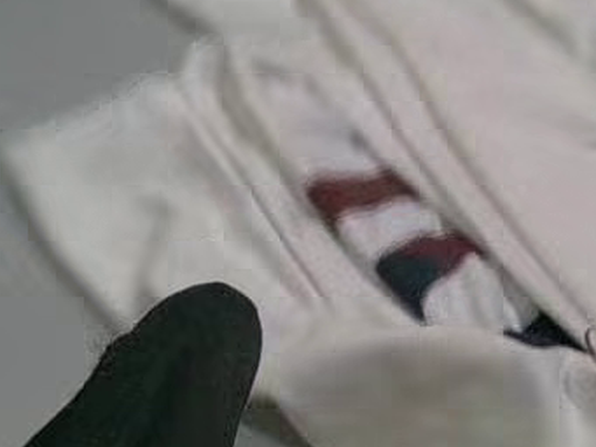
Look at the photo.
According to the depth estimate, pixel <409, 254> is 9 inches from the camera.
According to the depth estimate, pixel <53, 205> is 11 inches from the camera.
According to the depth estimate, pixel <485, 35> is 13 inches from the camera.
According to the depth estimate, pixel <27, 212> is 11 inches from the camera.
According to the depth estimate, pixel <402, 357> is 7 inches from the camera.
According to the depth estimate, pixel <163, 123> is 12 inches from the camera.
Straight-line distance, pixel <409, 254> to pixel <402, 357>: 2 inches.
